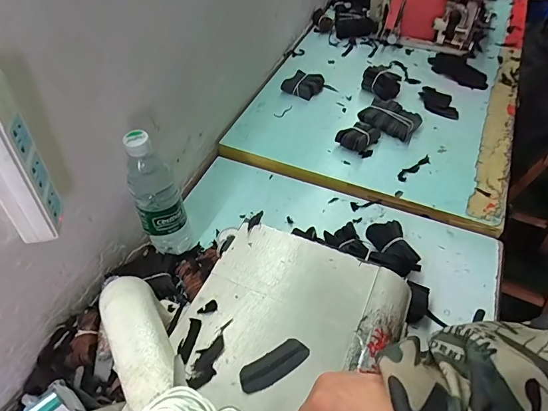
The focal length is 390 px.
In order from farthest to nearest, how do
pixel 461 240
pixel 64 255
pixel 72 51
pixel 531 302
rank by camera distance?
1. pixel 531 302
2. pixel 461 240
3. pixel 64 255
4. pixel 72 51

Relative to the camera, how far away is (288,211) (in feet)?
2.302

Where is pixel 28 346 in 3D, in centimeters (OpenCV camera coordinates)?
(-31.2, 17.9, 49.7)

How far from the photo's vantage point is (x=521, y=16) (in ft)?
3.405

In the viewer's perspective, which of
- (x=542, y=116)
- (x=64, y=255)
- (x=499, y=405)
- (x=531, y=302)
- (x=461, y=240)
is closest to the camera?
(x=499, y=405)

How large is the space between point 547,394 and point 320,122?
652 millimetres

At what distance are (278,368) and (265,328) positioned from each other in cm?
4.4

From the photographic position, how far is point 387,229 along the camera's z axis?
0.607 metres

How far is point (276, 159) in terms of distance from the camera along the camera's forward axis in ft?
2.537

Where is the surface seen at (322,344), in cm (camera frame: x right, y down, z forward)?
(4.9, 14.1, 39.9)

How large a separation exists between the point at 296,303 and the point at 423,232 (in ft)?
1.093

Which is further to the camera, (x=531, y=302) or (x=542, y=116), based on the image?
(x=531, y=302)

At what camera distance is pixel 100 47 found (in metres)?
0.452

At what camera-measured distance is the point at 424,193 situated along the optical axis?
2.290ft

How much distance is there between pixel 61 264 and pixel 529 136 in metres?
0.944

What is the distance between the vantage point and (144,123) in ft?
1.888

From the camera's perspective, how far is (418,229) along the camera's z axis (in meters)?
0.666

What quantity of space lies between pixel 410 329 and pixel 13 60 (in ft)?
1.868

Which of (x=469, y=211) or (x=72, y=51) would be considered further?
(x=469, y=211)

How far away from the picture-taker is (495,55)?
97.0 cm

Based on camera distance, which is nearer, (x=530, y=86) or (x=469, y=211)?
(x=469, y=211)

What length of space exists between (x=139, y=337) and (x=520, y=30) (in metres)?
1.214

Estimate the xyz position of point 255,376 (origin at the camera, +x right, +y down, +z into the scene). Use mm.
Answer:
(-18, 165, 378)
